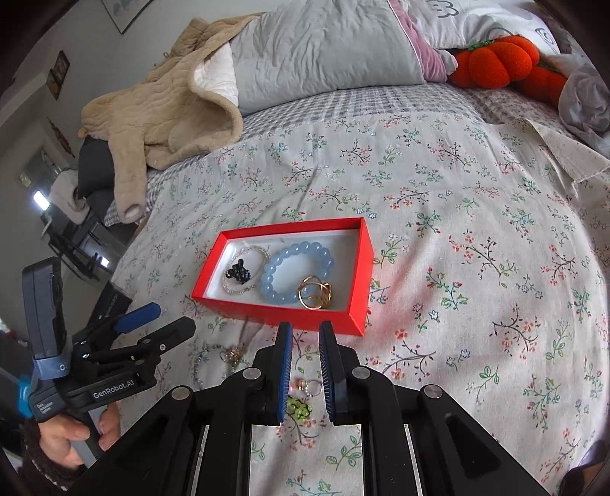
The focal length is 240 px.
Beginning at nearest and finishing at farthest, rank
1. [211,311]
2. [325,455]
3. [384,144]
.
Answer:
[325,455], [211,311], [384,144]

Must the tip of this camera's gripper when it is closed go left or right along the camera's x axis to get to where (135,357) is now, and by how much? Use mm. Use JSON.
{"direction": "left", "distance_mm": 121}

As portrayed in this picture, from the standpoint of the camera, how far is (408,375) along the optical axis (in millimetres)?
169

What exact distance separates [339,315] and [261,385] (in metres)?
0.097

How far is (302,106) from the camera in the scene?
1.734 feet

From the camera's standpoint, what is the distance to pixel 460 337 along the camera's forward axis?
16.6 centimetres

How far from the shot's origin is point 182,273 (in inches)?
13.91

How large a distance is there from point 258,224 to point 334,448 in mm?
294

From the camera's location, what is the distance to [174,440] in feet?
0.151

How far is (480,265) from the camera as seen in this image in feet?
0.621

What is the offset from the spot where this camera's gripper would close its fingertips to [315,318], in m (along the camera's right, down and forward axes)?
(0.007, 0.003, 0.054)

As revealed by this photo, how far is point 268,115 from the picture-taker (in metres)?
0.582

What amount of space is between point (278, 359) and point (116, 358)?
0.127m

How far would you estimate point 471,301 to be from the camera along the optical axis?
0.177m

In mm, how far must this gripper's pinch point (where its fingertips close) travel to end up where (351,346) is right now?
86

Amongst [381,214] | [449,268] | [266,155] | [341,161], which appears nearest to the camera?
[449,268]

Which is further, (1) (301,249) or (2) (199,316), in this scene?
(2) (199,316)

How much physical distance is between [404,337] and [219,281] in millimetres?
205

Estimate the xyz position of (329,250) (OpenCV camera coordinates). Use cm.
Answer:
(2.2, -1.6, 21.5)

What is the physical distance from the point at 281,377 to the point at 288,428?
136 mm

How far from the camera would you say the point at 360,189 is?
310 mm

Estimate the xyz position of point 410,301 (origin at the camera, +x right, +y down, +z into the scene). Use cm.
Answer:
(9.7, 3.1, 20.3)

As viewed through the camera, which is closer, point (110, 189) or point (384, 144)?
point (384, 144)

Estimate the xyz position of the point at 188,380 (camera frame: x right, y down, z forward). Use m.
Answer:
(-0.146, 0.138, 0.240)

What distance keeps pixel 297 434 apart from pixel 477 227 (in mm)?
278

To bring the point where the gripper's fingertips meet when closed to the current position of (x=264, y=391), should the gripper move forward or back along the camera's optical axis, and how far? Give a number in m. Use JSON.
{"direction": "back", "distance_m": 0.052}

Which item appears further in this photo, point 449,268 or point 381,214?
point 381,214
